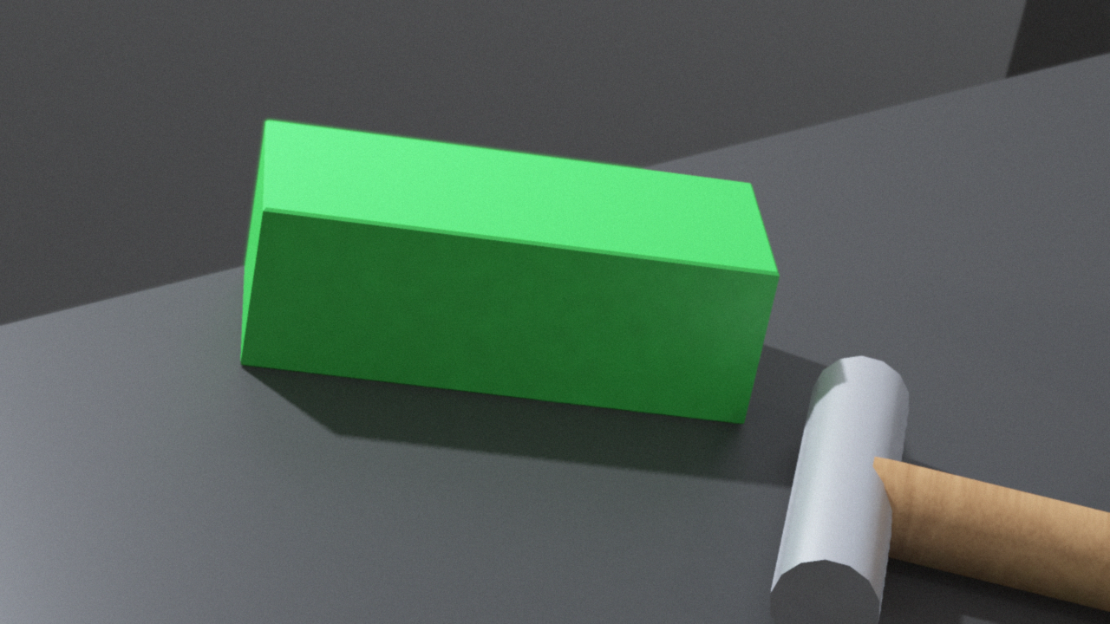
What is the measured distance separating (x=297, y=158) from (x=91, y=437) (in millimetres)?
103

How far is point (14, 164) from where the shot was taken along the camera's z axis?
2.494 m

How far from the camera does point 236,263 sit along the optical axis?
2406 millimetres

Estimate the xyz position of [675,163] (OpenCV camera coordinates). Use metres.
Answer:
(0.039, -0.049, 0.951)

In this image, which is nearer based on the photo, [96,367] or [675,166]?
[96,367]

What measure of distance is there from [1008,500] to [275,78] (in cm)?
206.2

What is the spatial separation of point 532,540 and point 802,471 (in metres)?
0.073

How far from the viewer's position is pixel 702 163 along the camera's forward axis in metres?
0.955

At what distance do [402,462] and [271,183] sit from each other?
84 millimetres

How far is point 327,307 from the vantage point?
776mm

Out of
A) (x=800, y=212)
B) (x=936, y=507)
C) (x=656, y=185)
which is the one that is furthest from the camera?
(x=800, y=212)

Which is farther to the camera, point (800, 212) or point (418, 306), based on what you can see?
point (800, 212)

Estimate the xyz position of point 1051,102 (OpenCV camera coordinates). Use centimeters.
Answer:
(18.1, -7.6, 105.8)

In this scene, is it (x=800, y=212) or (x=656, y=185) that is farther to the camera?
(x=800, y=212)

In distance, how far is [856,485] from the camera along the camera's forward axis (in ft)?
2.399

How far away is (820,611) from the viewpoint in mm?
704

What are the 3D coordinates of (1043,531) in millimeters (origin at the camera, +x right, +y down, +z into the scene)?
(124, 56, 736)

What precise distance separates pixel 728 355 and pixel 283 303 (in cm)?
12.2

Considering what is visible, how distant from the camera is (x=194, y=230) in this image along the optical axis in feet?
8.023

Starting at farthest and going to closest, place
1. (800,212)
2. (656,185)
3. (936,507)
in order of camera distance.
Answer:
(800,212)
(656,185)
(936,507)

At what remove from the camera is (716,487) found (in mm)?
771

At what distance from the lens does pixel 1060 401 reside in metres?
0.850

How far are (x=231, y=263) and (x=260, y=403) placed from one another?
1.650 m
